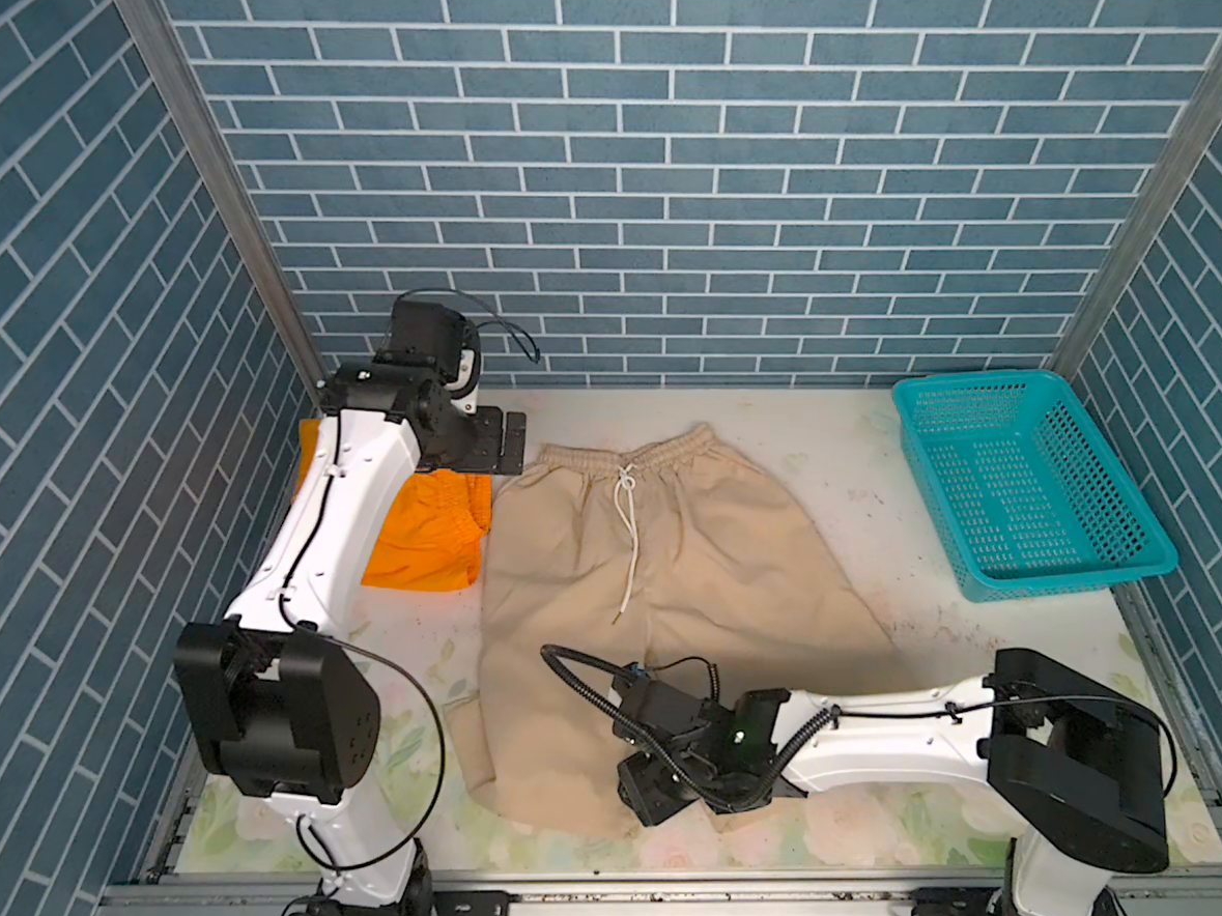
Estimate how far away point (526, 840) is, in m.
0.813
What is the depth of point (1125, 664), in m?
0.955
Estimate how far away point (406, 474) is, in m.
0.589
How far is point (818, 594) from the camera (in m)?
0.997
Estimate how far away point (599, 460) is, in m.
1.115
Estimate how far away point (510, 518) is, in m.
1.053
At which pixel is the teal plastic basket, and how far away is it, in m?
(1024, 503), 1.107 m
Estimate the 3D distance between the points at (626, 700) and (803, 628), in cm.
32.9
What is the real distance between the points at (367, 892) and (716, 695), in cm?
34.1
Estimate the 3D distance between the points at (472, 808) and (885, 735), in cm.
51.2
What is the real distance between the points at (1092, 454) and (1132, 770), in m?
0.681
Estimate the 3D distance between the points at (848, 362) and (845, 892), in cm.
77.1
